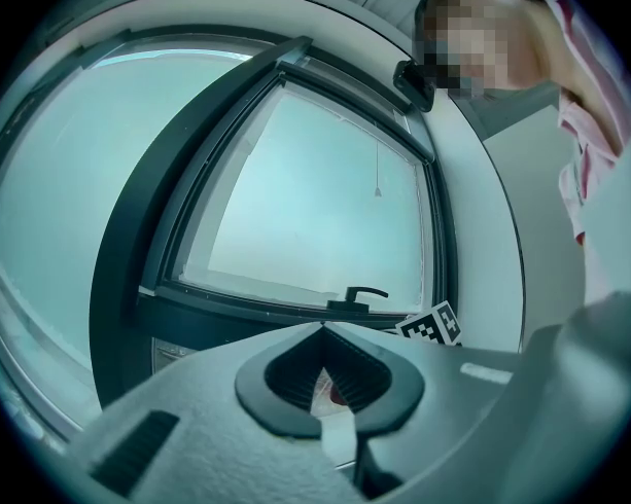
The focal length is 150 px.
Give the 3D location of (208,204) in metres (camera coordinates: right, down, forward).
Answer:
(-0.245, -0.108, 0.307)

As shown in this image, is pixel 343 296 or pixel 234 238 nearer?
pixel 234 238

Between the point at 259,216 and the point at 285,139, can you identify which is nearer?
the point at 259,216

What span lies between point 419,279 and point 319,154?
59.3 cm

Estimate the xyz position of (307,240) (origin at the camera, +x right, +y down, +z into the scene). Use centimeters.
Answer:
(-2.1, -3.0, 38.9)

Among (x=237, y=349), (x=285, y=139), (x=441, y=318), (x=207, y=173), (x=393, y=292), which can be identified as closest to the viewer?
(x=237, y=349)

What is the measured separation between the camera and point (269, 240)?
0.353 metres

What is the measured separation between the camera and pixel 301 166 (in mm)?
417

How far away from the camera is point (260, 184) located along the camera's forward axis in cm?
36.4

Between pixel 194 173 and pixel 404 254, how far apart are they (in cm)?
65.0

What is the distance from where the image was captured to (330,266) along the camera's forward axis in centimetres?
40.2

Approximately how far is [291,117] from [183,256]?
53.9 cm

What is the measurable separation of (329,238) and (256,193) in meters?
0.219

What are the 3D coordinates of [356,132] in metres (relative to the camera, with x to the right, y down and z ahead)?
(0.174, -0.510, 0.550)

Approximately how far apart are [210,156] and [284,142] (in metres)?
0.238

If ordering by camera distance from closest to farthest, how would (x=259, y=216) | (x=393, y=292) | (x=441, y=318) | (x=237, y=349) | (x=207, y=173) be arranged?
(x=237, y=349)
(x=441, y=318)
(x=207, y=173)
(x=259, y=216)
(x=393, y=292)

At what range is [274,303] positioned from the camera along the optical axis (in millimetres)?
287

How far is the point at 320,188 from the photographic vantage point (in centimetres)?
42.9

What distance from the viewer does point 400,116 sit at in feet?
2.817

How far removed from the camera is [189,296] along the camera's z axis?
21.0 centimetres

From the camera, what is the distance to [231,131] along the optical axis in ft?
0.941

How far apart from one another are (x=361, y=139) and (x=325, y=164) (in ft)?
0.888

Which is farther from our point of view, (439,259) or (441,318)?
(439,259)
